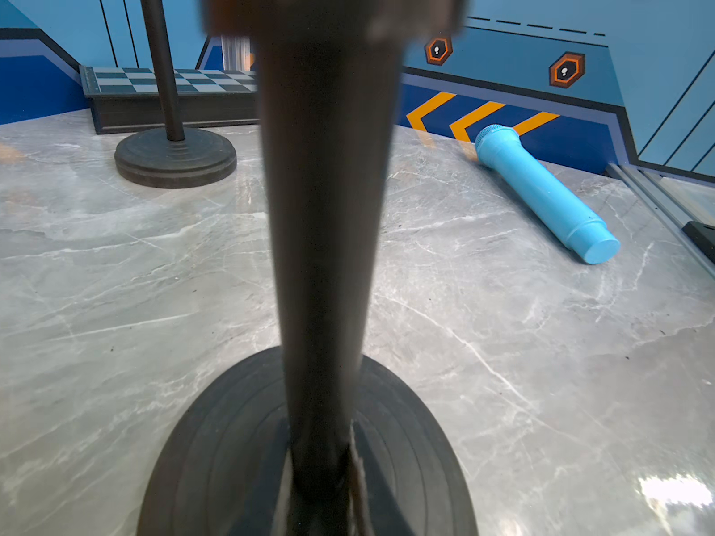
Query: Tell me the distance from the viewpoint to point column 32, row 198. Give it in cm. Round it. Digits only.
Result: 20
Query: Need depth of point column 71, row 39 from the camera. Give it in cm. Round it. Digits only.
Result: 35
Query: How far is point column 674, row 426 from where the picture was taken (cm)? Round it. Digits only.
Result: 18
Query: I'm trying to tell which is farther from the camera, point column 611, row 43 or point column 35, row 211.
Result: point column 611, row 43
